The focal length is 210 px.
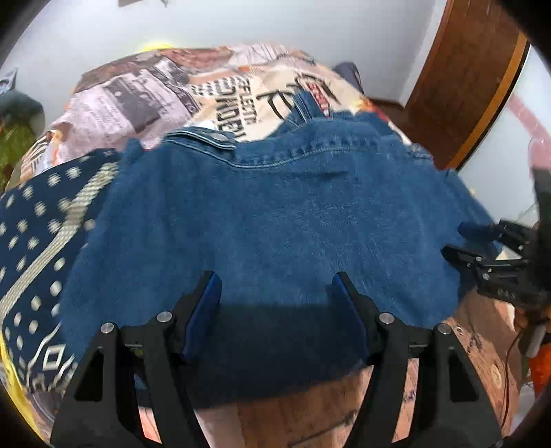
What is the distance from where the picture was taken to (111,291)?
0.296ft

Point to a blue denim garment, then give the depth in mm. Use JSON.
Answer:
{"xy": [275, 224], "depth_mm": 151}

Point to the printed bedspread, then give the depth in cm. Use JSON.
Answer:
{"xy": [220, 93], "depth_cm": 35.2}

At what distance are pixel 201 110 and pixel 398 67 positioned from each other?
6.379 ft

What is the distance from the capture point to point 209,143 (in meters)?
0.168

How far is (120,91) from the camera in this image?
0.852 ft

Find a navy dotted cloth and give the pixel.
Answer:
[38,227]

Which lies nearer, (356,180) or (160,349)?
(160,349)

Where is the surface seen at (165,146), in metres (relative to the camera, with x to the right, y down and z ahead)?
(-0.088, -0.061, 0.143)

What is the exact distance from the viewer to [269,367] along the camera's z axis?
0.329 ft

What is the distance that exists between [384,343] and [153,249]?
12.7 centimetres

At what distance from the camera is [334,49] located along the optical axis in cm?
105.2

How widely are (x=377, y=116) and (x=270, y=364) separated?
346 mm

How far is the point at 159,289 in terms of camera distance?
0.102 metres

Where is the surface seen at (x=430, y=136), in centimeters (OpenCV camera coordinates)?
(143.1, -80.4, 145.0)

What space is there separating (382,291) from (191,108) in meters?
0.409

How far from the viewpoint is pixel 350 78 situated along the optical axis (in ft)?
3.657

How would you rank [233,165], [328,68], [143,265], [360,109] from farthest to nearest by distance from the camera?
1. [328,68]
2. [360,109]
3. [233,165]
4. [143,265]

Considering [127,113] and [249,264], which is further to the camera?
[127,113]

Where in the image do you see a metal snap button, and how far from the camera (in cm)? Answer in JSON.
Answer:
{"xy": [218, 137], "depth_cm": 17.7}

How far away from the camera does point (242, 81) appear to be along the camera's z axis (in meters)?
0.364
